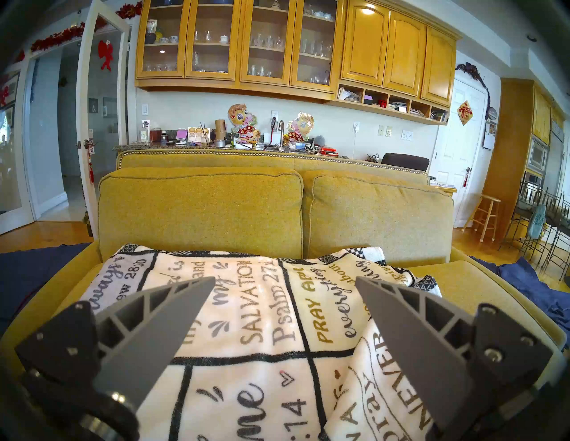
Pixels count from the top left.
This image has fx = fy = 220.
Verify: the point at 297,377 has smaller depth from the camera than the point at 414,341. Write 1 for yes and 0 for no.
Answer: 0
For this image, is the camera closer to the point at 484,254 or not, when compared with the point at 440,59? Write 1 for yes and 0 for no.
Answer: 0
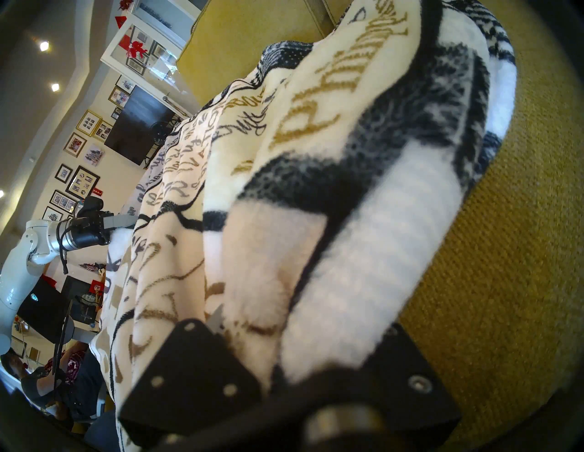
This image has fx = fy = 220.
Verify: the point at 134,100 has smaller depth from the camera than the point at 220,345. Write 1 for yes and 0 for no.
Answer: 0
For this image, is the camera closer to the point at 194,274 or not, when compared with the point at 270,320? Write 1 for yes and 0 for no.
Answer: 0
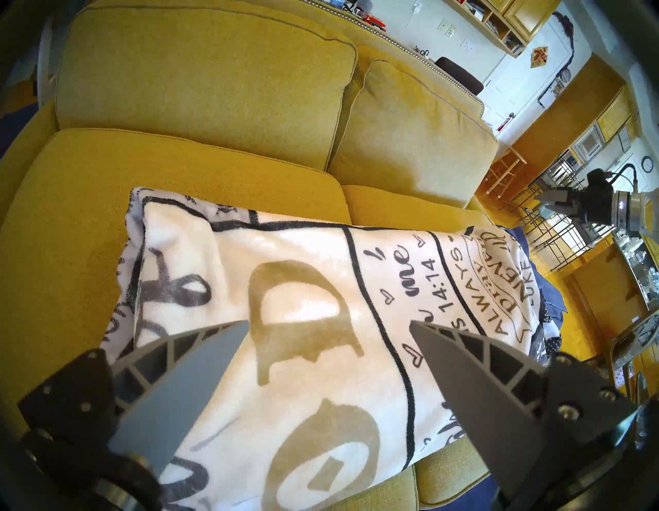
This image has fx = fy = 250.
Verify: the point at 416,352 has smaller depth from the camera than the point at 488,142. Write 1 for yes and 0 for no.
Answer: 1
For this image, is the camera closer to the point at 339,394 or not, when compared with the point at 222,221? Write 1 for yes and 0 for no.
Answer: 1
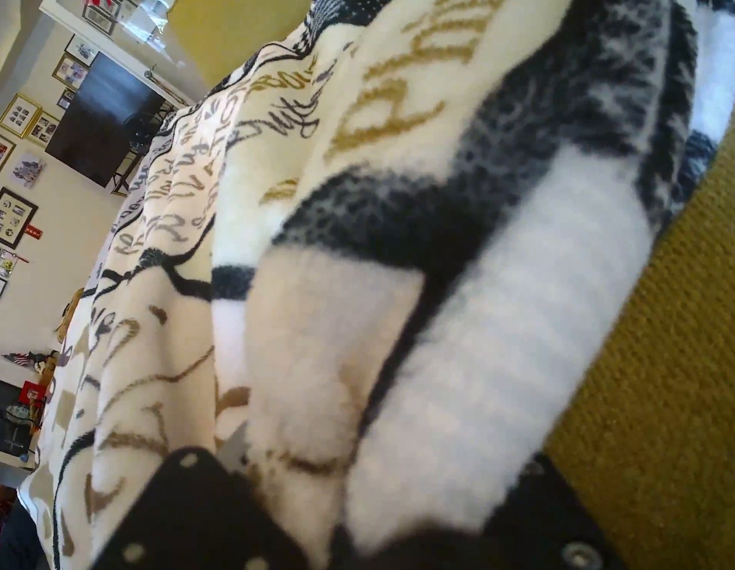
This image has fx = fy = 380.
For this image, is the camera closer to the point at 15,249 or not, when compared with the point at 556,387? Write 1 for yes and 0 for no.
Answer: 0
